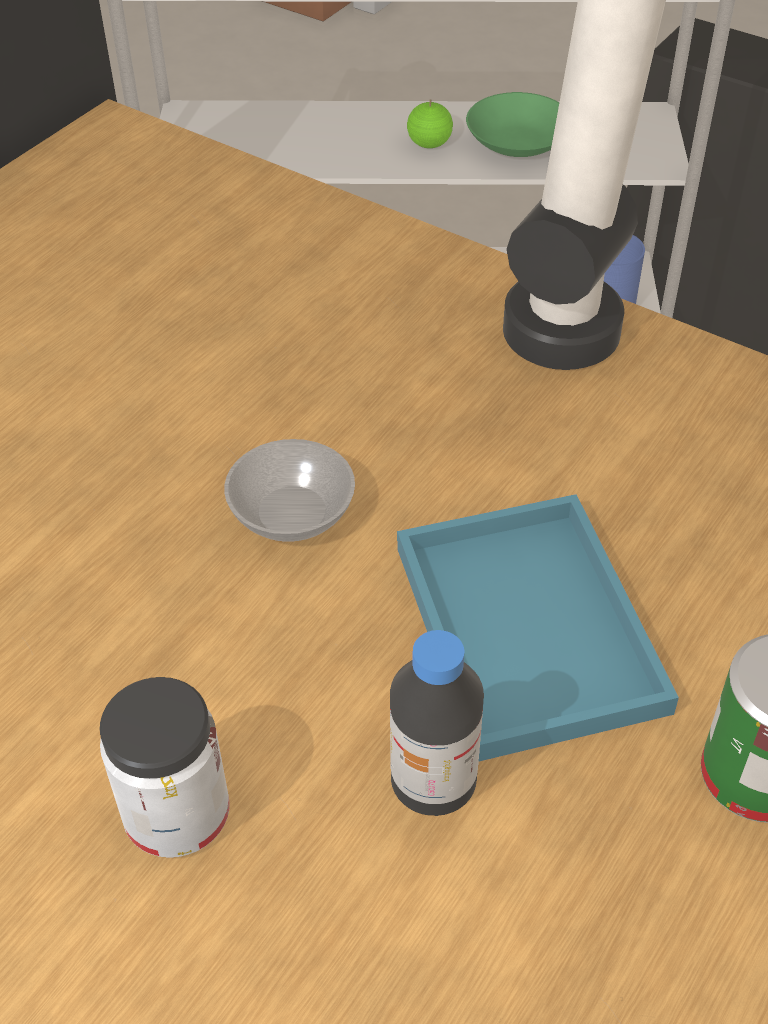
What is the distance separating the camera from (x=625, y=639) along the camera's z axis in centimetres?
92.9

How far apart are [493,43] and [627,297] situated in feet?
4.82

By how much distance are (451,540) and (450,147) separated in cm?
109.1

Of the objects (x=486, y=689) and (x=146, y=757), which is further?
(x=486, y=689)

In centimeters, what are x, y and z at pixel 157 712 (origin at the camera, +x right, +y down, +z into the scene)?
(-13.3, 11.8, 76.5)

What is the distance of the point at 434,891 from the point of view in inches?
31.67

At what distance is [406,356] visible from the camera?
1.14 metres

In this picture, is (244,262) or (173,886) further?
(244,262)

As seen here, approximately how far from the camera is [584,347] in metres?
1.11

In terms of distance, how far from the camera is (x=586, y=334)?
1106 mm

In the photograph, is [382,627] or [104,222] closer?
[382,627]

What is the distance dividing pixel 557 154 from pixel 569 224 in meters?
0.06

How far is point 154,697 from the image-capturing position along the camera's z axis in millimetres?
772

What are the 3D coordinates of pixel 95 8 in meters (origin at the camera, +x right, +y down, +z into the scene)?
(-0.303, -0.528, 1.364)

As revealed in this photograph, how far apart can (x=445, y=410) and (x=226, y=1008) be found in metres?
0.53

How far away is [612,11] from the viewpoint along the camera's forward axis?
90.0 cm

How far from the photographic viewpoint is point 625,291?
2031 mm
